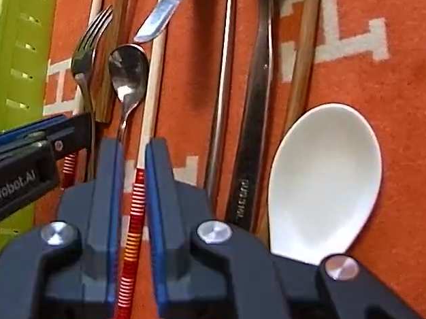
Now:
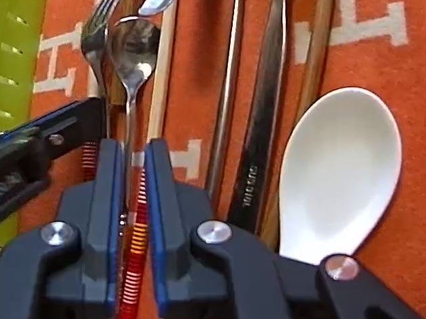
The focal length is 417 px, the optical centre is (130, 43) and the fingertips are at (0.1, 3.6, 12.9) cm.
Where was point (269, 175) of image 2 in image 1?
[259, 190]
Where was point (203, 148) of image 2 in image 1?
[199, 163]
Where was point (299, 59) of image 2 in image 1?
[285, 77]
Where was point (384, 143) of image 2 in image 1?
[366, 157]
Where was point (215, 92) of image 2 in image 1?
[209, 110]
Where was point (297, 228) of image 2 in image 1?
[286, 239]
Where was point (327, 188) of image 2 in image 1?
[313, 201]
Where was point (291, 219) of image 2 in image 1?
[280, 231]
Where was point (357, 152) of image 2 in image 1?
[340, 166]
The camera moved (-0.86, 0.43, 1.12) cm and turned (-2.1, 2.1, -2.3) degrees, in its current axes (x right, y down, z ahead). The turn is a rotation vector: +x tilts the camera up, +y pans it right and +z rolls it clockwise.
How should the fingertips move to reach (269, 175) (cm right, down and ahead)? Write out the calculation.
In image 1: (259, 190)
Lens distortion: large, but it mostly cancels out here
With the camera's turn undone = (259, 190) rotated by (2.1, -2.1, 2.3) degrees = (235, 176)
Shift in x = 235 - 269 = -34 px
Pixels from centre = 235 - 130 = 105 px
Depth = (focal length * move right - pixels from centre * move ahead) / shift = (417 * (-0.86) - 105 * 1.12) / (-34) = (-358.62 - 117.6) / (-34) = -476.22 / (-34) = 14.0 cm
Right of the camera ≈ 5.0 cm
Down from the camera ≈ 4.8 cm
Offset = (right, down, depth) - fingertips = (5.0, 4.8, 14.0) - (0.1, 3.6, 12.9) = (4.9, 1.2, 1.1) cm
Is that point where the fingertips would close? maybe
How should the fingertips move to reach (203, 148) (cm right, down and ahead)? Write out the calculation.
In image 1: (199, 163)
Lens distortion: small
With the camera's turn undone = (199, 163) rotated by (2.1, -2.1, 2.3) degrees = (178, 148)
Shift in x = 178 - 203 = -25 px
Pixels from centre = 178 - 130 = 48 px
Depth = (focal length * move right - pixels from centre * move ahead) / shift = (417 * (-0.86) - 48 * 1.12) / (-25) = (-358.62 - 53.76) / (-25) = -412.38 / (-25) = 16.5 cm
Right of the camera ≈ 3.0 cm
Down from the camera ≈ 4.3 cm
Offset = (right, down, depth) - fingertips = (3.0, 4.3, 16.5) - (0.1, 3.6, 12.9) = (2.9, 0.7, 3.6) cm
Is that point where the fingertips would close? no
